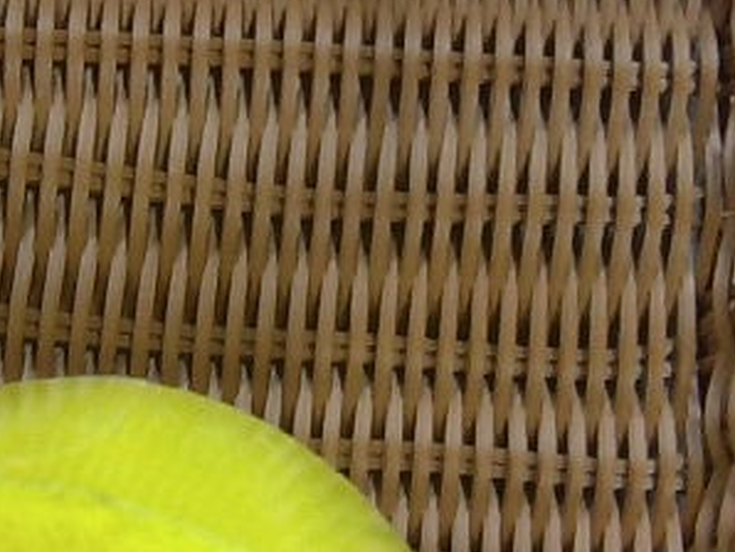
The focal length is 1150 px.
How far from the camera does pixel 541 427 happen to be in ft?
0.67

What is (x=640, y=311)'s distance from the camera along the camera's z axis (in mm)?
206

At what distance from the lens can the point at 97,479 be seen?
11.6 cm

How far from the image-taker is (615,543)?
0.668 feet

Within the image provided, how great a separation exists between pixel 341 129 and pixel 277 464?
0.252 ft

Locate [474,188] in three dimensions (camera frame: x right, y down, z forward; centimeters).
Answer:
(1.9, -1.5, 20.2)

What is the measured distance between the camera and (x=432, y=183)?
0.672ft

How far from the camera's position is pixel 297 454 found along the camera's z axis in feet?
0.50

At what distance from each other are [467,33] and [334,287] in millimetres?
51

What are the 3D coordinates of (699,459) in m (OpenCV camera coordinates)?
(0.057, 0.031, 0.204)

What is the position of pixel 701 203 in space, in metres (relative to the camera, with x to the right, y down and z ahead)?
(0.060, -0.013, 0.207)

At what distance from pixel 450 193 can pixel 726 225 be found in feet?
0.16

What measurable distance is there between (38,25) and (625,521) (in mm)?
134

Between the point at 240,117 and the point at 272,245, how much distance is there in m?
0.02

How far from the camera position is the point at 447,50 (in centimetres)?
20.2

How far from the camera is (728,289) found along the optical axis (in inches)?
7.96

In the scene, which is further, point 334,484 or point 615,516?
point 615,516

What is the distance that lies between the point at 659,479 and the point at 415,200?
0.06 meters

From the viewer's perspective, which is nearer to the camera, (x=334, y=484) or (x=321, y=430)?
(x=334, y=484)

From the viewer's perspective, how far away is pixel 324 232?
199 millimetres
